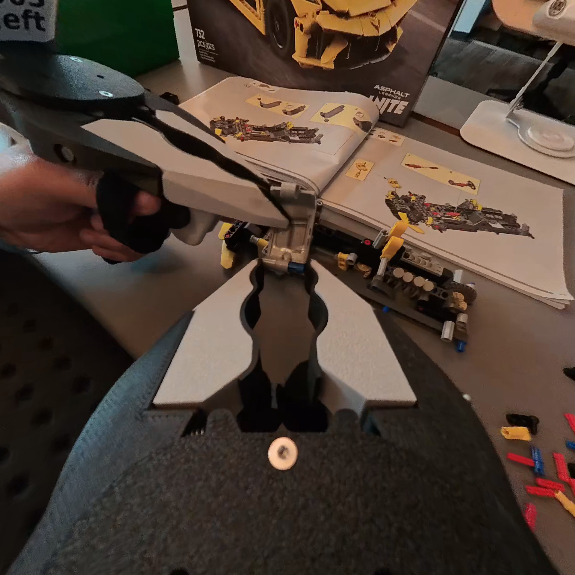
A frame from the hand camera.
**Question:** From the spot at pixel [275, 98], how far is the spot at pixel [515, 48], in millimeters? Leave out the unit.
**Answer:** 3700

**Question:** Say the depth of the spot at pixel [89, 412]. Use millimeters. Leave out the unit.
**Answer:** 146

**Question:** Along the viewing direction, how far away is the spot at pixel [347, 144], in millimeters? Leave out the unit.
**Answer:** 301

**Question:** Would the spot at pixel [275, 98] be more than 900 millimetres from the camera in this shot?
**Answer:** no

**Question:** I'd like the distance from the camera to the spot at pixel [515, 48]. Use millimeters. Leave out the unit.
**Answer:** 2404

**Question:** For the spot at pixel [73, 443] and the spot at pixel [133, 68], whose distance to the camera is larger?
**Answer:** spot at pixel [133, 68]

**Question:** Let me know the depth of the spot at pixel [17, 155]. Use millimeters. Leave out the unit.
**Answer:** 127

